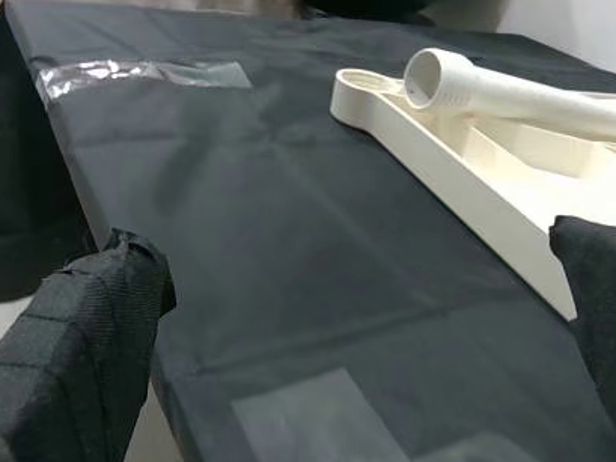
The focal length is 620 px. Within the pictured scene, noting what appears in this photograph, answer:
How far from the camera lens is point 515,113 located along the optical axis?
1.489ft

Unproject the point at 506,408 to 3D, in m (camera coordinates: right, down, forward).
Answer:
(0.082, 0.073, 0.255)

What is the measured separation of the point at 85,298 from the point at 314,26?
0.705m

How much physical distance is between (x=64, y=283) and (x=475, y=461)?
0.191 metres

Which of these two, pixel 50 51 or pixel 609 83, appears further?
pixel 609 83

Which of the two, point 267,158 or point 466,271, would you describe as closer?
point 466,271

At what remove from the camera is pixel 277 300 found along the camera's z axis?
290 millimetres

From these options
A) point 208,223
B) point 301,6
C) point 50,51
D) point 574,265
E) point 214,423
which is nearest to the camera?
point 574,265

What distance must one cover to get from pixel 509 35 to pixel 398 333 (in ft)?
2.757

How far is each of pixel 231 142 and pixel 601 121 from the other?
29.3cm

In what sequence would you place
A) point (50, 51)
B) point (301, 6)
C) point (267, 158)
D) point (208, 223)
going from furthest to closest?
1. point (301, 6)
2. point (50, 51)
3. point (267, 158)
4. point (208, 223)

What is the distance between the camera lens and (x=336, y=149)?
0.443m

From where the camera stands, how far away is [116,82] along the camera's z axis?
0.461 meters

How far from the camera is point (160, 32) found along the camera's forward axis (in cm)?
59.8

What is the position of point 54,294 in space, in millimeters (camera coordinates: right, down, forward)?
(-33, 8, 80)

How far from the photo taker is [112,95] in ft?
1.444

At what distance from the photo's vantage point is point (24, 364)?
69 mm

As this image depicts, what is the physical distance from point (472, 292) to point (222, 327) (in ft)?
0.447

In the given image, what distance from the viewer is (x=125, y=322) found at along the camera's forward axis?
8.5cm

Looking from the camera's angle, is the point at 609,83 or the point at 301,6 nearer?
the point at 609,83

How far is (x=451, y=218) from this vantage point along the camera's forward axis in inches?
15.36

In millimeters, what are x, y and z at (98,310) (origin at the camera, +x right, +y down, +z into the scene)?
(-26, 10, 78)

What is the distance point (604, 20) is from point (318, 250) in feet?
2.608
